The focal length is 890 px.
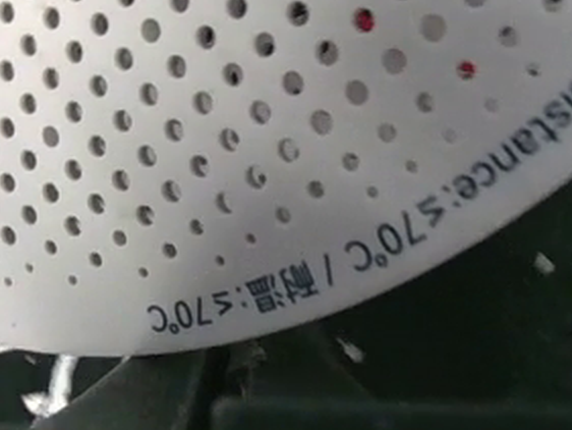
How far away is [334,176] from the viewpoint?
0.086 meters

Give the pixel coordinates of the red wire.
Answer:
(363, 21)

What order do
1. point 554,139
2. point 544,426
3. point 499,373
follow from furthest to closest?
1. point 499,373
2. point 554,139
3. point 544,426

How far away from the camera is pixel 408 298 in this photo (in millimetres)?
155

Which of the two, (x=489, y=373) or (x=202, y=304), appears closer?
(x=202, y=304)

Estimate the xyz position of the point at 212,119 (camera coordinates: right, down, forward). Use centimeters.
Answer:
(-0.7, -1.0, 8.9)

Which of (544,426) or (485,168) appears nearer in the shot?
(544,426)

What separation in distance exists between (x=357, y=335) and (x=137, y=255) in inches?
2.88

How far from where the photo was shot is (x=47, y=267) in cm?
10.3

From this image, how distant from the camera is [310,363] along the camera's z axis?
0.310ft

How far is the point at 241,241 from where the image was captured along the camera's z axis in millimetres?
92

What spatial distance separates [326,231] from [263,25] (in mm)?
21

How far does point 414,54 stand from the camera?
79 millimetres

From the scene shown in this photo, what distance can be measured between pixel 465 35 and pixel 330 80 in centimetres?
1.3

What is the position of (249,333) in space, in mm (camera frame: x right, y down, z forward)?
(-4, 13, 95)

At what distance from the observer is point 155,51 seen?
90 mm

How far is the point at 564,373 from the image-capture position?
0.145 m
